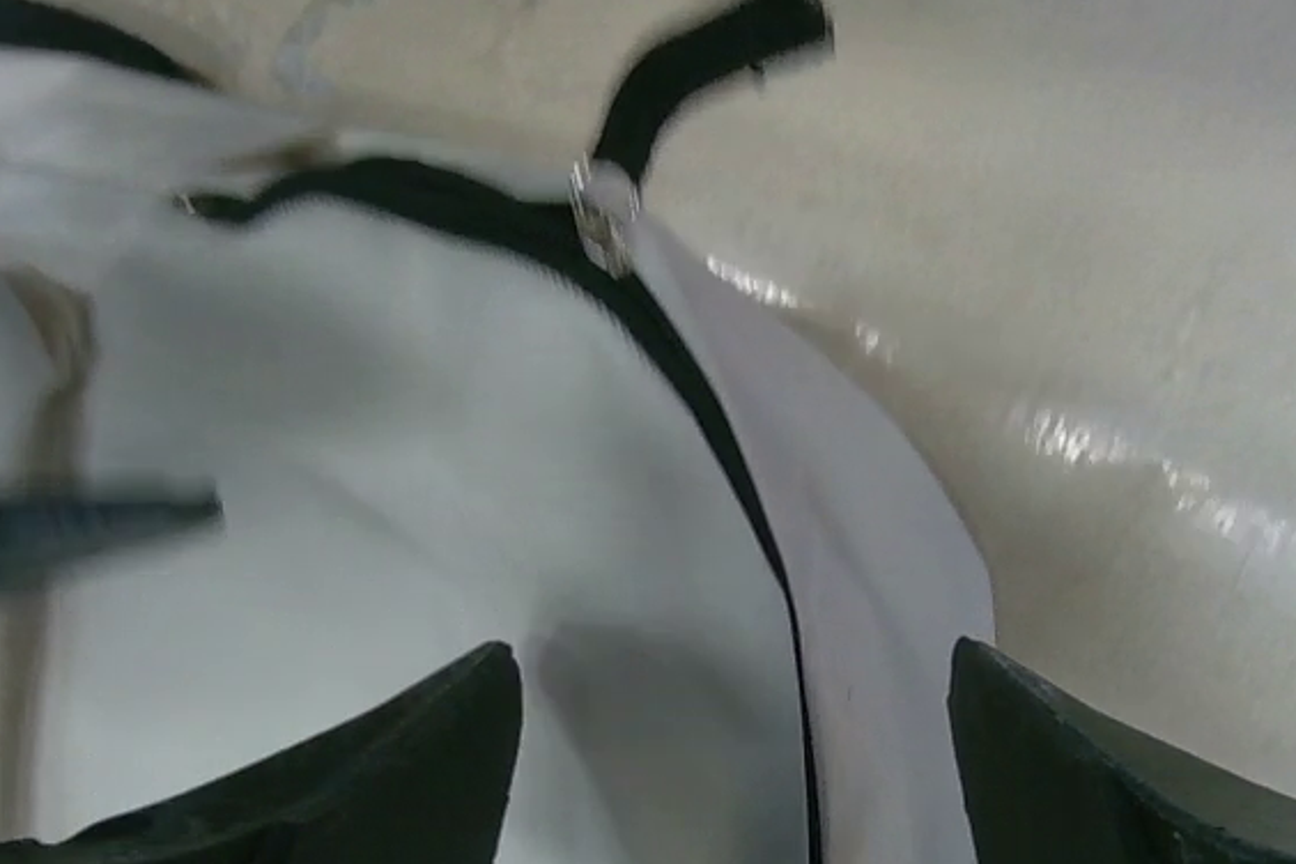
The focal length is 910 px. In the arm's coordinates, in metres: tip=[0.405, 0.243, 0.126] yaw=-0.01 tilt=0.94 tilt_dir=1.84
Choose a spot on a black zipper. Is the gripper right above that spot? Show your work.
Black zipper: at (449, 203)
Spot straight below the gripper: (731, 660)
Gap right in the picture ≈ -0.042 m
Gap up in the picture ≈ 0.075 m
Picture right, in the arm's axes = (cos(yaw), sin(yaw)) = (cos(-0.01), sin(-0.01)) = (1.000, -0.010)
Picture up, in the arm's axes = (-sin(yaw), cos(yaw)) = (0.010, 1.000)
Move = gap right × picture right + gap up × picture up = -0.042 × (1.000, -0.010) + 0.075 × (0.010, 1.000) = (-0.041, 0.075) m
New position = tip + move = (0.405, 0.243) + (-0.041, 0.075) = (0.364, 0.318) m
Distance to move = √((-0.041)² + 0.075²) = 0.085 m
Lined up (within 0.02 m)? 0.085 ≥ 0.02, so no
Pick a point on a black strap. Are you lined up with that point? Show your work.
Black strap: at (775, 21)
Spot straight below the gripper: (731, 660)
Gap right in the picture ≈ 0.023 m
Gap up in the picture ≈ 0.078 m
Picture right, in the arm's axes = (cos(yaw), sin(yaw)) = (cos(-0.01), sin(-0.01)) = (1.000, -0.010)
Picture up, in the arm's axes = (-sin(yaw), cos(yaw)) = (0.010, 1.000)
Move = gap right × picture right + gap up × picture up = 0.023 × (1.000, -0.010) + 0.078 × (0.010, 1.000) = (0.024, 0.078) m
New position = tip + move = (0.405, 0.243) + (0.024, 0.078) = (0.429, 0.321) m
Distance to move = √(0.024² + 0.078²) = 0.082 m
Lined up (within 0.02 m)? 0.082 ≥ 0.02, so no
